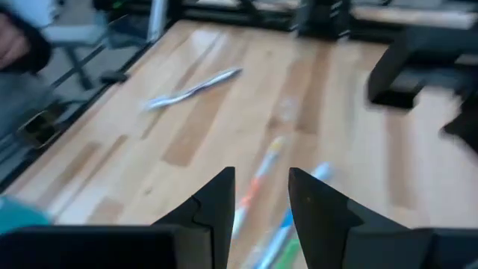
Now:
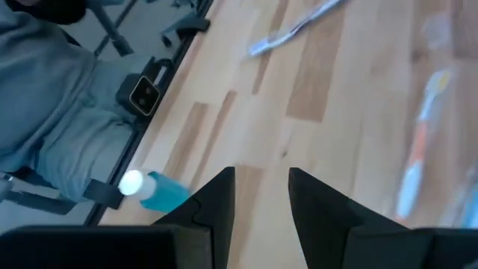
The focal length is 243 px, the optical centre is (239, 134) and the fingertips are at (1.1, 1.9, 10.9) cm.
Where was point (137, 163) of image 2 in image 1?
[14, 190]
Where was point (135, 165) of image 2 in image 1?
[12, 192]
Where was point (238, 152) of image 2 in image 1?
[110, 187]
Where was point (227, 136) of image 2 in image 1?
[106, 173]
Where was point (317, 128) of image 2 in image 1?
[181, 172]
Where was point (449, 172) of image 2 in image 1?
[264, 218]
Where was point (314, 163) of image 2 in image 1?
[169, 202]
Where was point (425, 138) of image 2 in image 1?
[255, 189]
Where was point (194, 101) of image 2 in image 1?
[89, 140]
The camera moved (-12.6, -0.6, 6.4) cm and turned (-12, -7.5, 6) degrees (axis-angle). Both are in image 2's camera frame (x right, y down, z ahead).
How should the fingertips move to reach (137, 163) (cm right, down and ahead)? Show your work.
Same point in image 1: (14, 190)
Lens distortion: small
Without the rotation = (14, 190) rotated by (12, 7.5, -6) degrees = (76, 154)
Parallax in x = 76 - 137 = -61 px
Pixels from centre = 76 - 239 = -163 px
Depth = (focal length · move right - pixels from centre · move ahead) / parallax = (243 · (-12.6) - (-163) · 6.4) / (-61) = (-3061.8 - (-1043.2)) / (-61) = -2018.6 / (-61) = 33.1 cm
Right of the camera = (x - centre x) · depth / focal length = (137 - 239) · 33.1 / 243 = -13.9 cm
Down from the camera = (y - centre y) · depth / focal length = (163 - 134) · 33.1 / 243 = 4.0 cm
Offset = (right, down, depth) - fingertips = (-13.9, 4.0, 33.1) - (1.1, 1.9, 10.9) = (-15.0, 2.1, 22.2) cm
Between the fingers? no
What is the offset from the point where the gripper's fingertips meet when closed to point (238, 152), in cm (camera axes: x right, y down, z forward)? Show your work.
Same point in image 1: (110, 187)
Lens distortion: small
Without the rotation = (110, 187) rotated by (12, 7.5, -6) degrees = (154, 144)
Parallax in x = 154 - 238 = -84 px
Pixels from centre = 154 - 239 = -85 px
Depth = (focal length · move right - pixels from centre · move ahead) / parallax = (243 · (-12.6) - (-85) · 6.4) / (-84) = (-3061.8 - (-544)) / (-84) = -2517.8 / (-84) = 30.0 cm
Right of the camera = (x - centre x) · depth / focal length = (238 - 239) · 30.0 / 243 = -0.1 cm
Down from the camera = (y - centre y) · depth / focal length = (152 - 134) · 30.0 / 243 = 2.2 cm
Offset = (right, down, depth) - fingertips = (-0.1, 2.2, 30.0) - (1.1, 1.9, 10.9) = (-1.2, 0.3, 19.1) cm
Between the fingers? no
